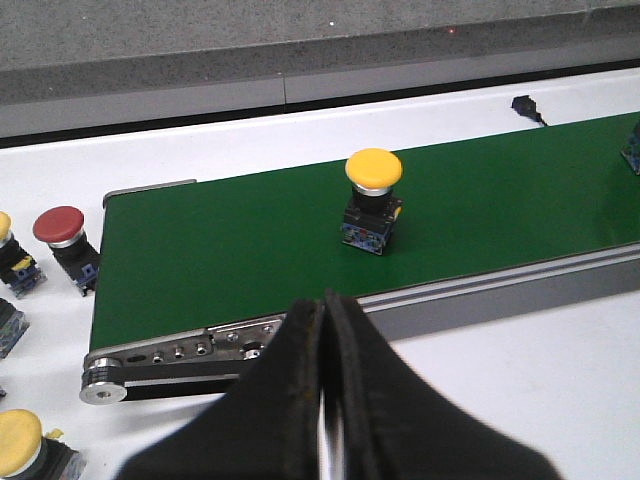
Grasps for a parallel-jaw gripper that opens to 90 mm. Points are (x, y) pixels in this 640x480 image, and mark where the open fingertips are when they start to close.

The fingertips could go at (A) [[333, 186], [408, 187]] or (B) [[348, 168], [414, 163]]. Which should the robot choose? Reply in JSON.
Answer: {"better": "A", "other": "slips"}

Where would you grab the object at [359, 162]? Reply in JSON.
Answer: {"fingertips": [[327, 187], [416, 213]]}

